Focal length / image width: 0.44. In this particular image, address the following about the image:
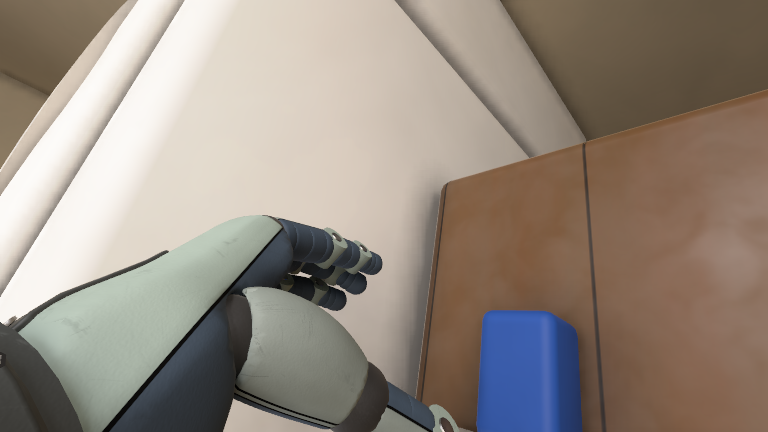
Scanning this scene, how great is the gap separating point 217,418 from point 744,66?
1082 mm

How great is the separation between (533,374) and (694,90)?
37.02 inches

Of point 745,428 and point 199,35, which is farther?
point 199,35

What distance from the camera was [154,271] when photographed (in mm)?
70

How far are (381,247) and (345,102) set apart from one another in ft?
0.471

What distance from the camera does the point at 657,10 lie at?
2.165ft

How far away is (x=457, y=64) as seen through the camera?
55.1 cm

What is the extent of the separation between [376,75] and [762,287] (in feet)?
1.121

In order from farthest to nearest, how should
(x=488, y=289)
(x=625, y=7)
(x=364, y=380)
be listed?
(x=625, y=7)
(x=488, y=289)
(x=364, y=380)

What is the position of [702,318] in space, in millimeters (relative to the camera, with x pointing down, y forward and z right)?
(59, 201, 183)

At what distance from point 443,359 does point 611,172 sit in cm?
20.4

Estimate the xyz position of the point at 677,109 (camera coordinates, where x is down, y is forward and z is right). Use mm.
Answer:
(-260, 855, 716)

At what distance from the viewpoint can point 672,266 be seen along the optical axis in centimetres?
22.1

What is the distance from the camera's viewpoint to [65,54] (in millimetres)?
1061

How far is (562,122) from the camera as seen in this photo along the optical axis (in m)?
0.859

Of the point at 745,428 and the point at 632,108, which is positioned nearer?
the point at 745,428

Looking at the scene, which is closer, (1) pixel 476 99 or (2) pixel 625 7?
(1) pixel 476 99

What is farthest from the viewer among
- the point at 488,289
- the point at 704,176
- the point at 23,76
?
the point at 23,76

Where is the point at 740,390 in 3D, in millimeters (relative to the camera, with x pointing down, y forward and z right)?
(90, 180, 183)

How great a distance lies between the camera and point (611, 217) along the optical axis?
0.258 meters

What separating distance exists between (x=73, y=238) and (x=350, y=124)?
22.4cm

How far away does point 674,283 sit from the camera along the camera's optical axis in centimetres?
21.7

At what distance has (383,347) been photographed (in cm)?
31.7
